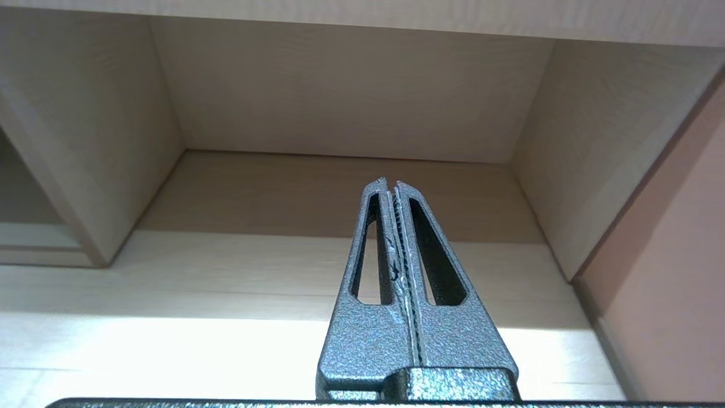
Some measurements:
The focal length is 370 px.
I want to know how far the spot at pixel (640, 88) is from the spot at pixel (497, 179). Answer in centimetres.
Around 56 cm
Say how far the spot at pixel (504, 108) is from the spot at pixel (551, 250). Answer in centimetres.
Around 47 cm
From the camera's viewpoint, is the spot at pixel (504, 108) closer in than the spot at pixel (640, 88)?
No
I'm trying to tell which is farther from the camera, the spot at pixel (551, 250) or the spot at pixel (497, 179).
The spot at pixel (497, 179)
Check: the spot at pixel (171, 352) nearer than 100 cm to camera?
Yes
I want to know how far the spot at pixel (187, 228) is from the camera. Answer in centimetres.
Around 102 cm
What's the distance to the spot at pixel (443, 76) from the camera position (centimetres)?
Around 111 cm
